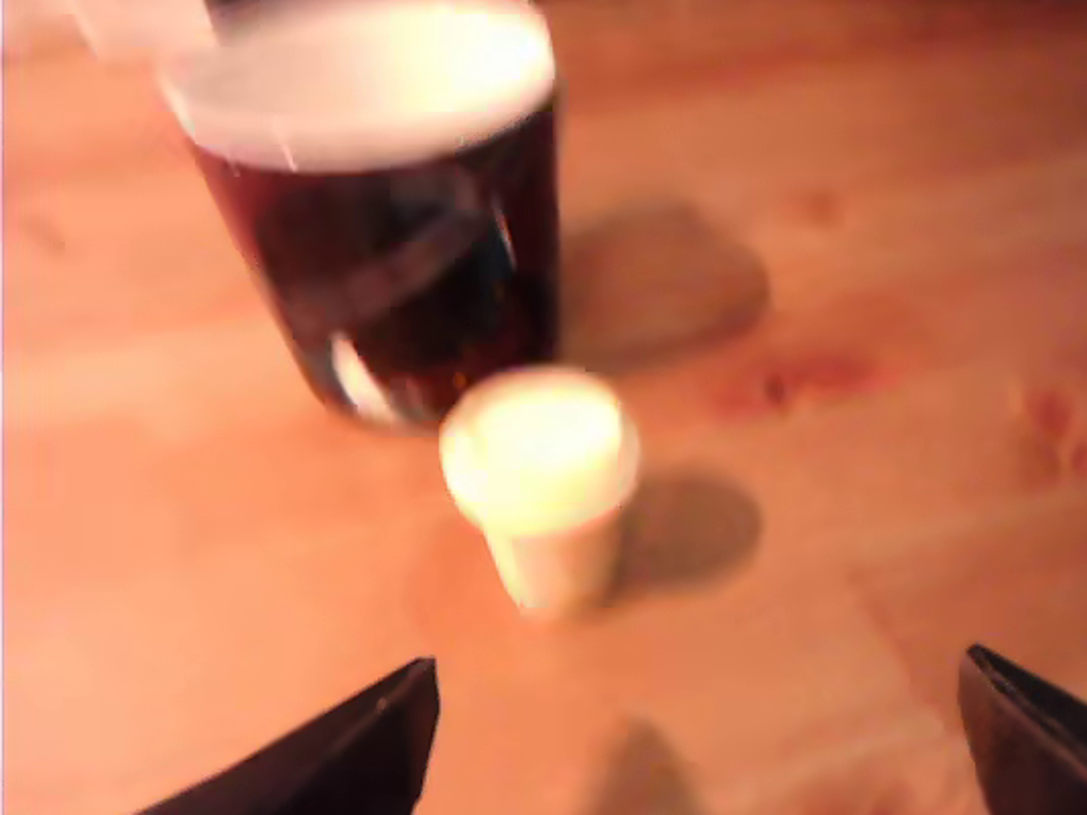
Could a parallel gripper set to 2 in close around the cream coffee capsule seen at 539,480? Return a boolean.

true

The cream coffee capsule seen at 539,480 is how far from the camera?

The depth is 16.0 cm.

